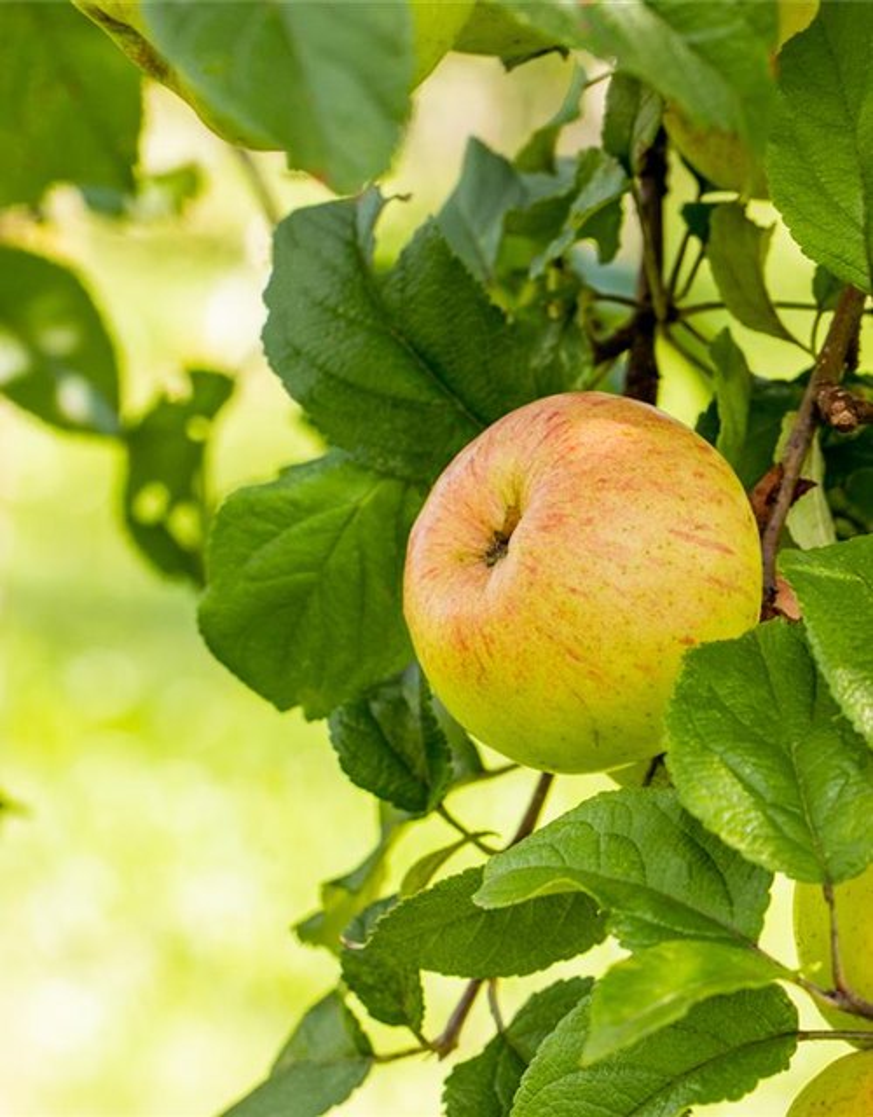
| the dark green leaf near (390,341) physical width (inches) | 2.3 |
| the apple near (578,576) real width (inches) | 2.7 |
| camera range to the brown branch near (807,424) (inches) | 19.5 |
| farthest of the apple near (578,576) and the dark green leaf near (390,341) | dark green leaf |
